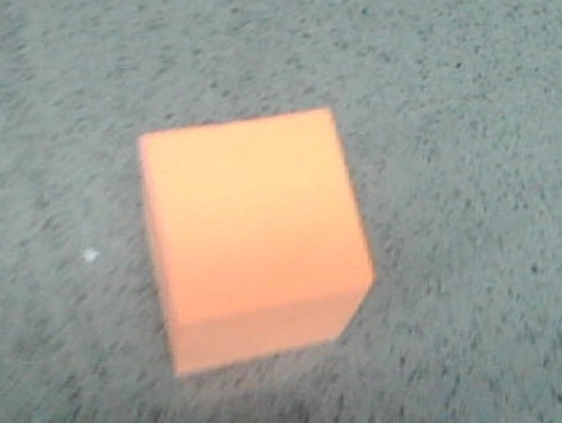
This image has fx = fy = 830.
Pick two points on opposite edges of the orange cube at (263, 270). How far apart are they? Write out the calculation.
True span ~ 7.7 cm
Endpoints: (234, 123), (280, 351)
Span in the image = sqrt((280 - 234)**2 + (351 - 123)**2) = 233 px
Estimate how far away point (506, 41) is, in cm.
35.7
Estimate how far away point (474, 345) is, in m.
0.309
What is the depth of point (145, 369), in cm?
28.4
